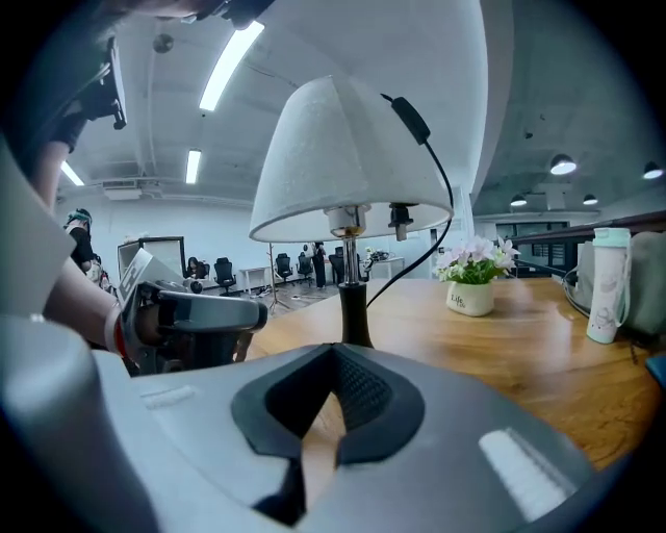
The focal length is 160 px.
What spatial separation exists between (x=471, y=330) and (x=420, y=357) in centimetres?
14.6

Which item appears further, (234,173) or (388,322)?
(234,173)

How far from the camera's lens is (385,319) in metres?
0.385

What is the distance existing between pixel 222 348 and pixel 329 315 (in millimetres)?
353

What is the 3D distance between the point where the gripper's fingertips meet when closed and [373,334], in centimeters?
24.5

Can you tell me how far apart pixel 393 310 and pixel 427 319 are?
103mm

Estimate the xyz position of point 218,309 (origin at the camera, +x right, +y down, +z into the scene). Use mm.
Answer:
(-94, 35, 109)

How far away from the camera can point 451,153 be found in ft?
8.891

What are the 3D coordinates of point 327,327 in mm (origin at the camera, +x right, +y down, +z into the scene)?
(-17, 151, 374)

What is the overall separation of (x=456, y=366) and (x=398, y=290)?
481 mm

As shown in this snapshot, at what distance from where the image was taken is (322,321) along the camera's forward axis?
417mm

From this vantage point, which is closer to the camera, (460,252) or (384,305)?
(460,252)

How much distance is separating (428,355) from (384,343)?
84 millimetres

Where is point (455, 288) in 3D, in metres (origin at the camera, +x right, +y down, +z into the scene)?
(0.312, 0.059, 0.345)

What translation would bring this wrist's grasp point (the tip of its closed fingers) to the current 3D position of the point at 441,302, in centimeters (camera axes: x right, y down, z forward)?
(34.4, 6.1, 32.5)

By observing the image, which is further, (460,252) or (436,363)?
(460,252)

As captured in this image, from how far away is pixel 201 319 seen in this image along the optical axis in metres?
0.101

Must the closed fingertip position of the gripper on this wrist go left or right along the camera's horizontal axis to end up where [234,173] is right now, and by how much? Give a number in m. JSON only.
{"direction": "left", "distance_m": 2.867}

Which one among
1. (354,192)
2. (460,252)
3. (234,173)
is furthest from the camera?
(234,173)

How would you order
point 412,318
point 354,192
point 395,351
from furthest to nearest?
point 412,318, point 395,351, point 354,192

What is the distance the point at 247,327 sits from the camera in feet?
0.372

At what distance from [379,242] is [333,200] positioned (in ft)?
13.318

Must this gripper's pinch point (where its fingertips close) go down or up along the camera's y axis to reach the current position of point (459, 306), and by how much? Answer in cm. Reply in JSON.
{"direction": "down", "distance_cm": 4.8}

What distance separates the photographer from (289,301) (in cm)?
323.6

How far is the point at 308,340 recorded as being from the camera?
31.5 centimetres

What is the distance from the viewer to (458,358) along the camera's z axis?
0.187 meters

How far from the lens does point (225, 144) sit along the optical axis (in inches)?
100.39
